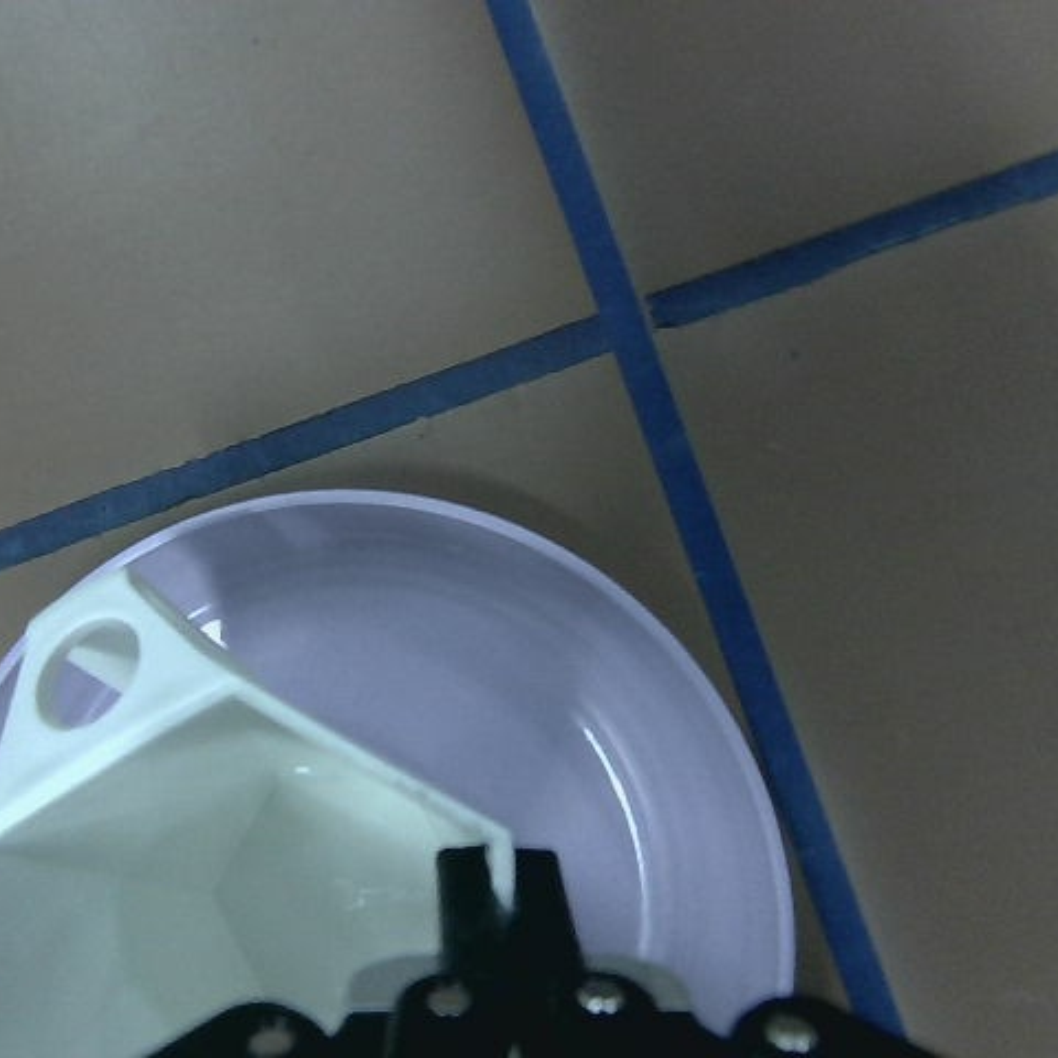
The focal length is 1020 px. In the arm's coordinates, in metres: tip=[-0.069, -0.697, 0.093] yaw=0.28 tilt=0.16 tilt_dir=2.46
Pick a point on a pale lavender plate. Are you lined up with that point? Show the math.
Pale lavender plate: pixel (600, 706)
Where the gripper would land: (514, 780)
Error right in the picture ~ 0.021 m
Error up in the picture ~ 0.019 m
Picture right, in the arm's axes = (cos(yaw), sin(yaw)) = (cos(0.28), sin(0.28)) = (0.961, 0.276)
Picture up, in the arm's axes = (-sin(yaw), cos(yaw)) = (-0.276, 0.961)
Move = error right * picture right + error up * picture up = 0.021 * (0.961, 0.276) + 0.019 * (-0.276, 0.961) = (0.015, 0.024) m
Target = tip + move = (-0.069, -0.697) + (0.015, 0.024) = (-0.054, -0.673) m
Length of the move = sqrt(0.015**2 + 0.024**2) = 0.028 m
Lined up (within 0.02 m)? 0.028 >= 0.02, so no
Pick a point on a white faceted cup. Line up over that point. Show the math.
White faceted cup: pixel (181, 882)
Where the gripper would land: (514, 780)
Error right in the picture ~ -0.065 m
Error up in the picture ~ -0.010 m
Picture right, in the arm's axes = (cos(yaw), sin(yaw)) = (cos(0.28), sin(0.28)) = (0.961, 0.276)
Picture up, in the arm's axes = (-sin(yaw), cos(yaw)) = (-0.276, 0.961)
Move = error right * picture right + error up * picture up = -0.065 * (0.961, 0.276) + (-0.010) * (-0.276, 0.961) = (-0.060, -0.028) m
Target = tip + move = (-0.069, -0.697) + (-0.060, -0.028) = (-0.129, -0.725) m
Length of the move = sqrt((-0.060)**2 + (-0.028)**2) = 0.066 m
Lined up before the move (within 0.02 m)? 0.066 >= 0.02, so no
